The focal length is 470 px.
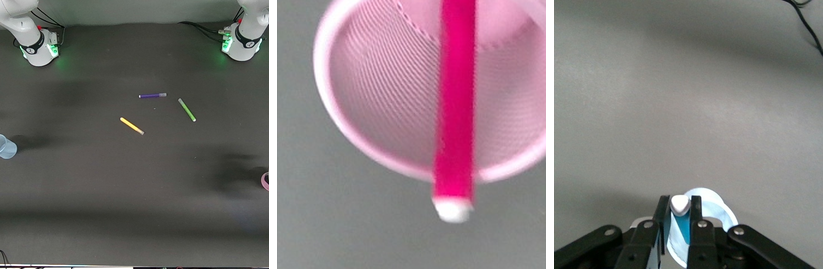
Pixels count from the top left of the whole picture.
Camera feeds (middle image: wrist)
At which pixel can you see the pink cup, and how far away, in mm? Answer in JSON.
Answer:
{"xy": [384, 67], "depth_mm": 210}

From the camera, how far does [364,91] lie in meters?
0.20

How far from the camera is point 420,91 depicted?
8.57 inches

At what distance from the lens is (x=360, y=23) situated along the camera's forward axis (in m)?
0.19

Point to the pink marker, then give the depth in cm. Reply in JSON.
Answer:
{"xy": [455, 100], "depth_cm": 16.8}

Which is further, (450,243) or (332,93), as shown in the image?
(450,243)

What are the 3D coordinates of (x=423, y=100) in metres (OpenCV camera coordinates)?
(0.006, -0.015, 0.216)

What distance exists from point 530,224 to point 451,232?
0.214ft

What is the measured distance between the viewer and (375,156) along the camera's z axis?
0.20 metres

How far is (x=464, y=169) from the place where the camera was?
0.548ft

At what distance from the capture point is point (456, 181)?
0.549 ft

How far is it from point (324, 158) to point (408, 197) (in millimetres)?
66

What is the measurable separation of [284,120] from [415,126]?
0.14m

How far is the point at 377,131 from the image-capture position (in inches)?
7.72

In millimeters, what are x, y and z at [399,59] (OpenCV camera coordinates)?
(-4, -34, 223)

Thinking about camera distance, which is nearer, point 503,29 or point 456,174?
point 456,174

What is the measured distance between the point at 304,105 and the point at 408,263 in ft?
0.59

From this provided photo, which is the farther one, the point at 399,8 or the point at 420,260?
the point at 420,260

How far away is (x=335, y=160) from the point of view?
1.109 feet
